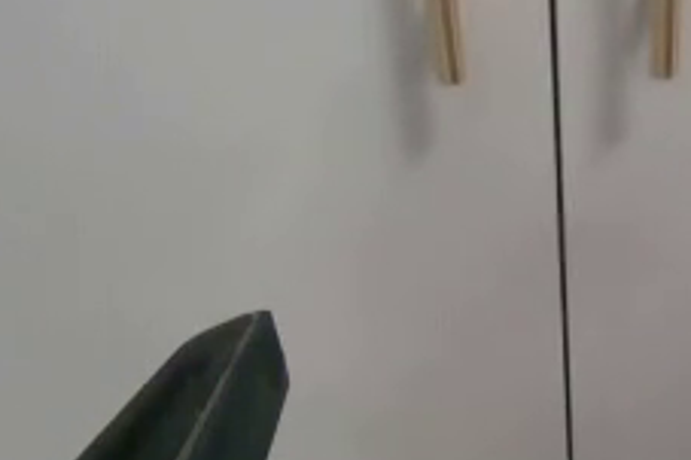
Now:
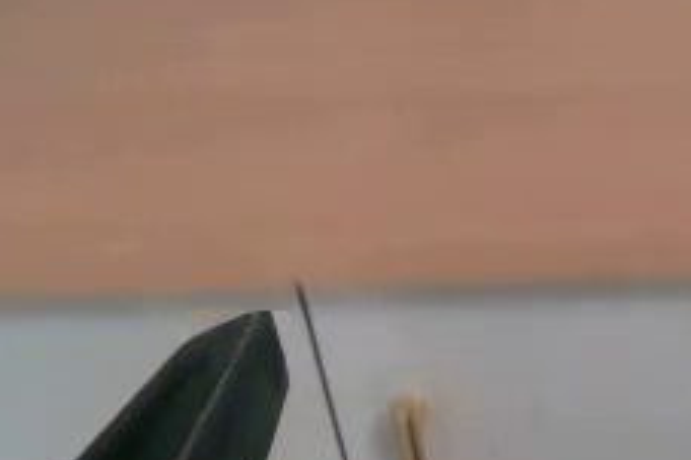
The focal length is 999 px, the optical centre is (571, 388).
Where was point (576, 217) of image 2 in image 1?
out of view
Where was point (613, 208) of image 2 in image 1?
out of view
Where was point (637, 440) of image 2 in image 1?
out of view
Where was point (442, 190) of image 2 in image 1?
out of view
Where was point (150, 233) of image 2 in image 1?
out of view
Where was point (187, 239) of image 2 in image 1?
out of view
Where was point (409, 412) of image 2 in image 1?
out of view
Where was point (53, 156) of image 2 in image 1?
out of view
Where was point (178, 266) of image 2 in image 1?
out of view
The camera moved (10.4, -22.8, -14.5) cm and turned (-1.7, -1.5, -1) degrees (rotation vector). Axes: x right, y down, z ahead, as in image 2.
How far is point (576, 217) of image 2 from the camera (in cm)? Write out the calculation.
In image 1: out of view, so can't triangulate
Depth ≈ 35.8 cm
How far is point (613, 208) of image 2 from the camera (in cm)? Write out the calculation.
In image 1: out of view, so can't triangulate
Depth ≈ 36.2 cm
